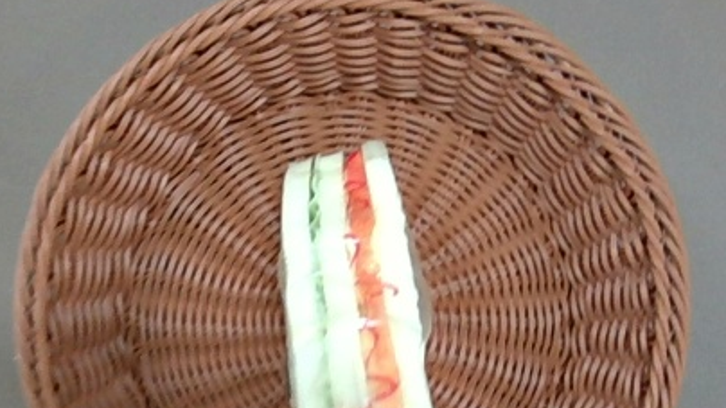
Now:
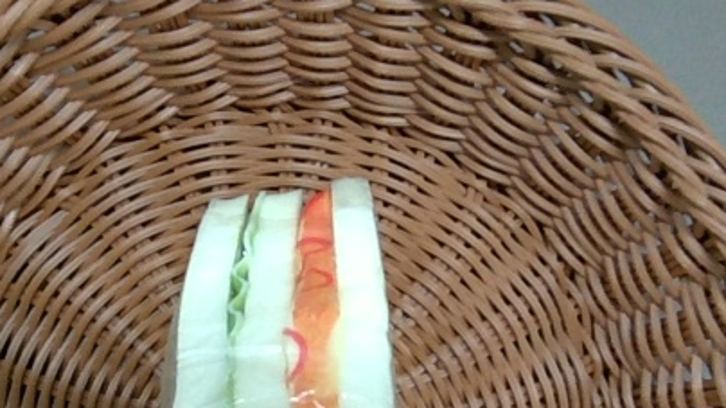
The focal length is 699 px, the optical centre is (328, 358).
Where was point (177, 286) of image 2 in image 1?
[275, 214]
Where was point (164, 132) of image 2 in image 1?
[258, 114]
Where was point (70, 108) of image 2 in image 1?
[203, 105]
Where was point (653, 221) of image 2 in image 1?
[577, 147]
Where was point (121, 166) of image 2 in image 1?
[233, 139]
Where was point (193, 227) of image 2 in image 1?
[281, 176]
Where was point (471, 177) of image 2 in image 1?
[462, 127]
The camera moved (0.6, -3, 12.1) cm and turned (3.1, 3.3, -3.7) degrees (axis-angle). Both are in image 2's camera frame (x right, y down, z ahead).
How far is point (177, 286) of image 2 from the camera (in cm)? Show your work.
In image 1: (275, 214)
Lens distortion: small
With the camera's turn undone = (275, 214) rotated by (-3.1, -3.3, 3.7) degrees = (243, 248)
Disparity in x = 243 − 177 = 66 px
Pixels from centre = 243 − 328 = -85 px
Depth = (focal length × move right − pixels from centre × move ahead) ÷ disparity = (699 × 0.6 − (-85) × 12.1) ÷ 66 = (419.4 − (-1028.5)) ÷ 66 = 1447.9 ÷ 66 = 21.9 cm
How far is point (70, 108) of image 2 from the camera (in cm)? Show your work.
In image 1: (203, 105)
Lens distortion: small
With the camera's turn undone = (203, 105) rotated by (-3.1, -3.3, 3.7) degrees = (179, 136)
Disparity in x = 179 − 70 = 109 px
Pixels from centre = 179 − 328 = -149 px
Depth = (focal length × move right − pixels from centre × move ahead) ÷ disparity = (699 × 0.6 − (-149) × 12.1) ÷ 109 = (419.4 − (-1802.9)) ÷ 109 = 2222.3 ÷ 109 = 20.4 cm
